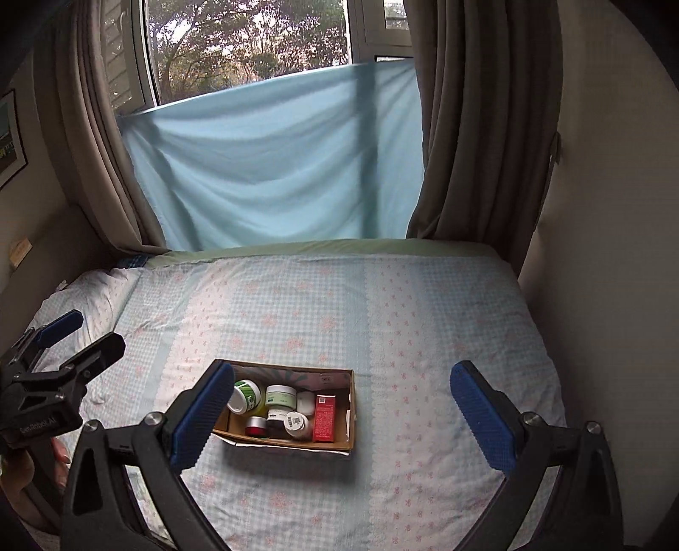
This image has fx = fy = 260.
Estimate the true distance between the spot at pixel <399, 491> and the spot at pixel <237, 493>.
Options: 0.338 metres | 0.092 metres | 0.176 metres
0.338 metres
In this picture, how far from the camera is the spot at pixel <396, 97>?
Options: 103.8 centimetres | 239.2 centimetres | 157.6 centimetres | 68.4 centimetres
68.4 centimetres
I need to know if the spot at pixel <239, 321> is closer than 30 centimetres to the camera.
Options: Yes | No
No
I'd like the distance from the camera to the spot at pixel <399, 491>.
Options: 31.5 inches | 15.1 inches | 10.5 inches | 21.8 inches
15.1 inches
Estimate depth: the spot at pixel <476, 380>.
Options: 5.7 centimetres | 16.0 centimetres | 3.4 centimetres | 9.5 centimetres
9.5 centimetres
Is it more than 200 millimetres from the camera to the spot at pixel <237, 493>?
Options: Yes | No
Yes
